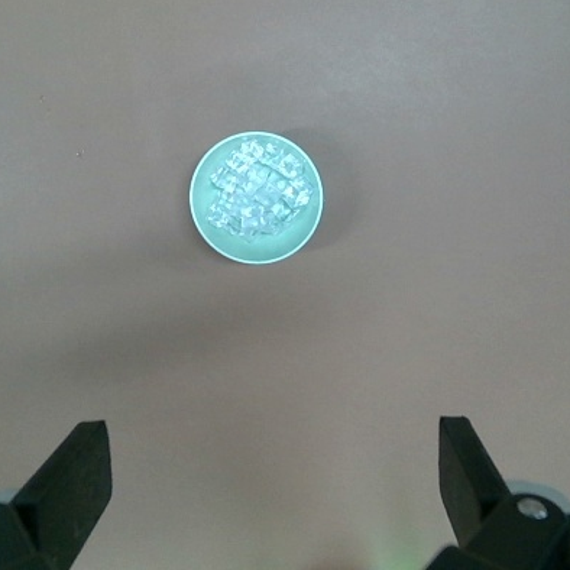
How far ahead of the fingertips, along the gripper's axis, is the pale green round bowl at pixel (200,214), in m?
About 0.419 metres.

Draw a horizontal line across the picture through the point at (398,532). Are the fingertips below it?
No.

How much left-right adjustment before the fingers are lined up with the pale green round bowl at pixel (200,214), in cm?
Close to 9.9 centimetres to the left.

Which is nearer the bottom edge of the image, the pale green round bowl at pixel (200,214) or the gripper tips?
The gripper tips are closer to the bottom edge than the pale green round bowl at pixel (200,214).

